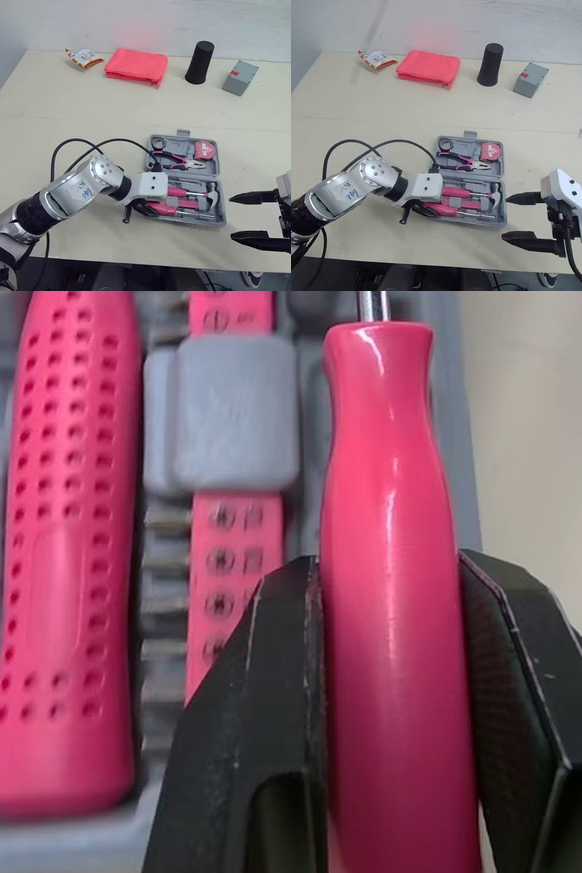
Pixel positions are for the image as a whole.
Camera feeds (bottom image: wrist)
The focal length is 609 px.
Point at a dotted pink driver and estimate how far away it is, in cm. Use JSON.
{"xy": [60, 513], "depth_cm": 10.0}
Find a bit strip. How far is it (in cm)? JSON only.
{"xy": [231, 535], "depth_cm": 10.2}
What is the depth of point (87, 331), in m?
0.11
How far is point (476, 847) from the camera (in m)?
0.08
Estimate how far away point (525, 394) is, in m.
0.13
